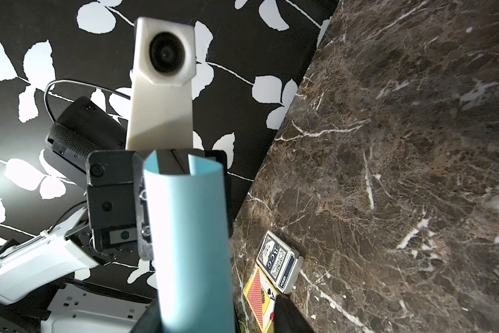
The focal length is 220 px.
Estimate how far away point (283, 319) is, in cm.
7.6
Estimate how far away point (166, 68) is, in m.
0.127
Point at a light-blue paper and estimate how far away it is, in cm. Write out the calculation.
Pixel: (206, 312)
Edge pixels: (153, 265), (229, 258)
Size in pixels = √((229 − 153)² + (265 − 258)²) = 76 px
True size ≈ 2.4 cm
Depth = focal length × true size ÷ size in pixels = 220 × 2.4 ÷ 76 = 6.9 cm
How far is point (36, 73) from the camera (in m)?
0.544
